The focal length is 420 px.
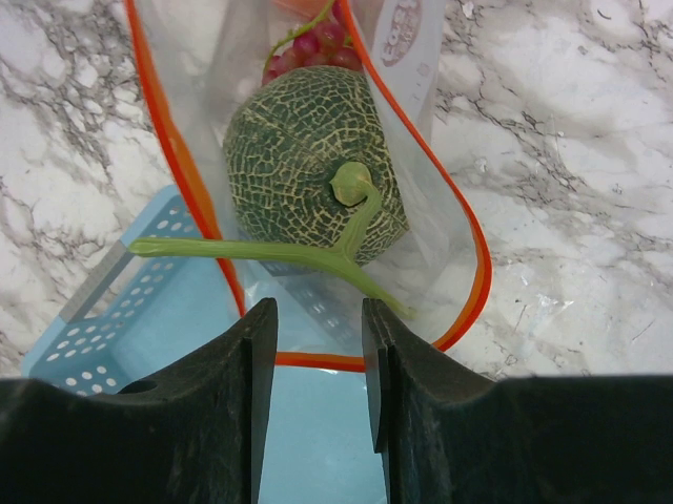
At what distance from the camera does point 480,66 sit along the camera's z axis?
1.048 ft

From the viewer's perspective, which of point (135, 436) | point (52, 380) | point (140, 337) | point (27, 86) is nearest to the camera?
point (135, 436)

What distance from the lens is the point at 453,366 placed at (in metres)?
0.084

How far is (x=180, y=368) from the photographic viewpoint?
8.5 cm

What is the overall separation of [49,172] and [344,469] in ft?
1.324

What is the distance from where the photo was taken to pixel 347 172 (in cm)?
19.6

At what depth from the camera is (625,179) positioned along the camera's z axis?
0.975 feet

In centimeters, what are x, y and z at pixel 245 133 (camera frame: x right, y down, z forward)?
(-4.7, -6.0, 20.8)

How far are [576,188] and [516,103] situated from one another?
0.078m

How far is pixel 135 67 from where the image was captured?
0.390 meters

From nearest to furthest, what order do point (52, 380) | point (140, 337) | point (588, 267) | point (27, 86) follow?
point (588, 267) → point (52, 380) → point (140, 337) → point (27, 86)

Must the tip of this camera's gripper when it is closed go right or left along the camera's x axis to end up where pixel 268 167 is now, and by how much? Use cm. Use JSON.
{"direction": "left", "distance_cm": 2.7}

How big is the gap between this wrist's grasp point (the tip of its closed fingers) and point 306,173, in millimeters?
75

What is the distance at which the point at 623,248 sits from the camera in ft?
0.978

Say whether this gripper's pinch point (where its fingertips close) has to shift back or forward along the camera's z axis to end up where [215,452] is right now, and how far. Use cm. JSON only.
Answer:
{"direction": "back", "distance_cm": 8.0}

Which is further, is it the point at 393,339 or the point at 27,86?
the point at 27,86

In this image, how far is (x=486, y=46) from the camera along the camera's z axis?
31.8cm

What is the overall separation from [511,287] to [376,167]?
6.91 inches

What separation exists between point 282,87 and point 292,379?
0.242 metres

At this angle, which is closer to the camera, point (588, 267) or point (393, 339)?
point (393, 339)

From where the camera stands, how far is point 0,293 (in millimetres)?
431

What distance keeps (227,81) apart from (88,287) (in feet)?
0.684

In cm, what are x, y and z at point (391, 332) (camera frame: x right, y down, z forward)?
(1.4, 2.0, 10.5)

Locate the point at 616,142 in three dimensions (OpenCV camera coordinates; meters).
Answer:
(0.203, -0.081, 0.298)

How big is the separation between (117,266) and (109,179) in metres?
0.136

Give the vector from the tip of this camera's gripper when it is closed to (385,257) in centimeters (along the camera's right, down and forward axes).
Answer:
(4.5, -1.5, 18.7)

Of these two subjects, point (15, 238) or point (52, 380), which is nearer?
point (52, 380)
